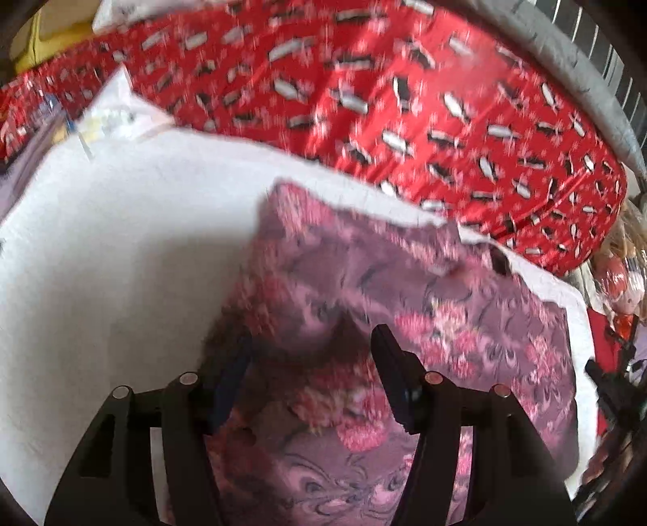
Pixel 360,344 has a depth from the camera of 0.123 m.
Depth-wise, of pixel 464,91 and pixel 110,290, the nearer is pixel 110,290.
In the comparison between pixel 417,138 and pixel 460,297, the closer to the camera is pixel 460,297.
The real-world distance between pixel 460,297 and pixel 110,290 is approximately 0.253 m.
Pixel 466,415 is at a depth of 0.061 m.
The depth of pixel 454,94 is 0.211 m.
